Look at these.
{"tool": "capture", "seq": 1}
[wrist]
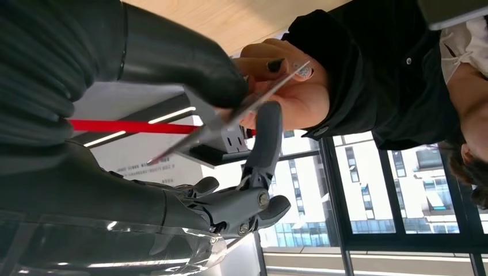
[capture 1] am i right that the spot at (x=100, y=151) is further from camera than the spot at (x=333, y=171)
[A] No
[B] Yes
B
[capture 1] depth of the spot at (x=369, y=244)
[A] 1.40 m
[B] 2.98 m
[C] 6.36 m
B
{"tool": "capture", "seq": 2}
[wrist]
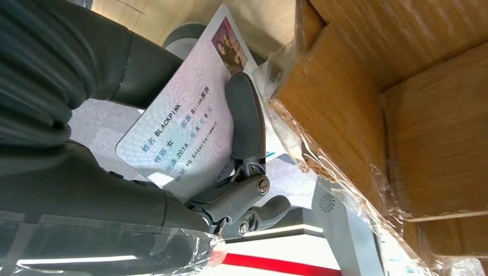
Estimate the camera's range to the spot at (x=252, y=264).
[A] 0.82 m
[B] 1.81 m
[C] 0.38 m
A
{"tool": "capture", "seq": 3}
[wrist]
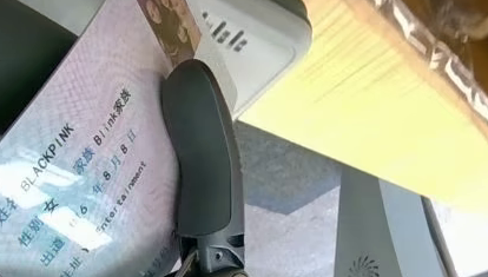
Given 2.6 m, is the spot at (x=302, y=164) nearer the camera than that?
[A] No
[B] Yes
B
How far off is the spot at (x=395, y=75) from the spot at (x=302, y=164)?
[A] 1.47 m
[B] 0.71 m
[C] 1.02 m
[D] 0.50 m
A
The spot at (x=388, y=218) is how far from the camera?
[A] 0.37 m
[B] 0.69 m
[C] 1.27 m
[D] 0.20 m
C
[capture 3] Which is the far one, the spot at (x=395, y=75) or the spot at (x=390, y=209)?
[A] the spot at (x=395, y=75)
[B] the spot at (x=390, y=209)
B
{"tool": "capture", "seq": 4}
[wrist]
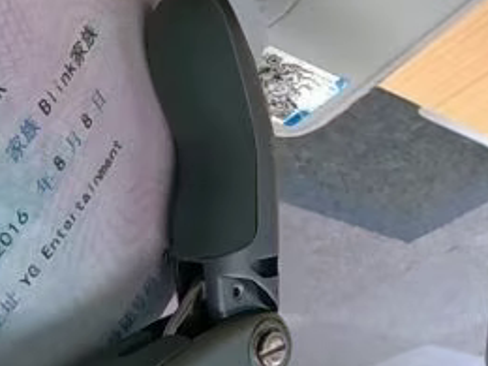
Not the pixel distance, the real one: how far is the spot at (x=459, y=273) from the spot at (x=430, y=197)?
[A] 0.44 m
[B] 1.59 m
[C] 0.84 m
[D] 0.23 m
A
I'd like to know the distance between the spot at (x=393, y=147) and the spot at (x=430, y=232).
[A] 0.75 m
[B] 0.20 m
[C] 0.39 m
C
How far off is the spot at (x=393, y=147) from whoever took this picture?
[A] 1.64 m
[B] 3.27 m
A
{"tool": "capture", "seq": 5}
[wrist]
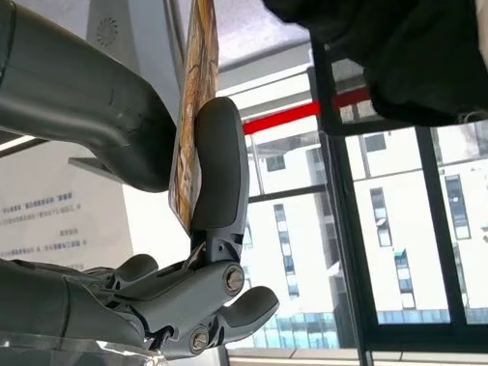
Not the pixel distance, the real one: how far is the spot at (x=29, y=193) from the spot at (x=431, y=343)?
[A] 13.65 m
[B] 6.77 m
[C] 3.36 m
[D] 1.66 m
C
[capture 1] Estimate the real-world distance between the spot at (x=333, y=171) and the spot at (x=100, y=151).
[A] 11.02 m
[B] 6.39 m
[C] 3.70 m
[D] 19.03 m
C
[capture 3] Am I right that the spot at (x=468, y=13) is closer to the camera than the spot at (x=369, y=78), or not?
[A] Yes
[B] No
A
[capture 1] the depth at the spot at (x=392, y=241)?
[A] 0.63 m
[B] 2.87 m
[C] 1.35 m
B
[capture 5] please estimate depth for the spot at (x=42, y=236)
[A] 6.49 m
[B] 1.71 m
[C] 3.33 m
C
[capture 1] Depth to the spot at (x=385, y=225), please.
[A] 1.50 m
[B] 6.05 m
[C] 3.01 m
C
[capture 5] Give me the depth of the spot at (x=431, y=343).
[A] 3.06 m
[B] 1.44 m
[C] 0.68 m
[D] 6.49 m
A
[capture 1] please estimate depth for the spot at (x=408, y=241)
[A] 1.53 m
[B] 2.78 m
B
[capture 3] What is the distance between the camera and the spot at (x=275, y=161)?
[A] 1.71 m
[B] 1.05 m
A
